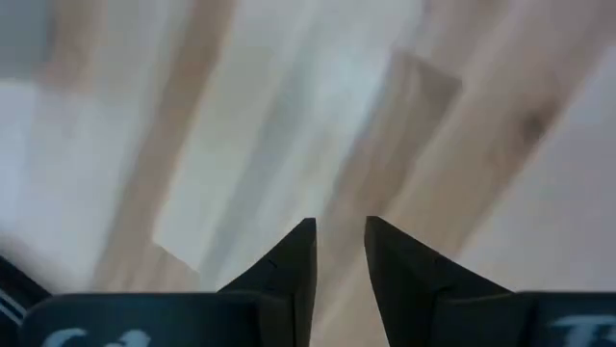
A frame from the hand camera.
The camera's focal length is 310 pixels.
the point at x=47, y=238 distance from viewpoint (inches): 10.0
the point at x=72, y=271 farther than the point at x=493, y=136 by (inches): 4.0
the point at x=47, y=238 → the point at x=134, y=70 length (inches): 6.5
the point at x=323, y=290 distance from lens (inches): 7.5
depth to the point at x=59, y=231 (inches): 9.8
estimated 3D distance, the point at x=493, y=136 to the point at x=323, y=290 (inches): 5.0
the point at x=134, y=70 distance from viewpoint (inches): 8.0
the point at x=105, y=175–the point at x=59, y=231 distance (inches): 2.9
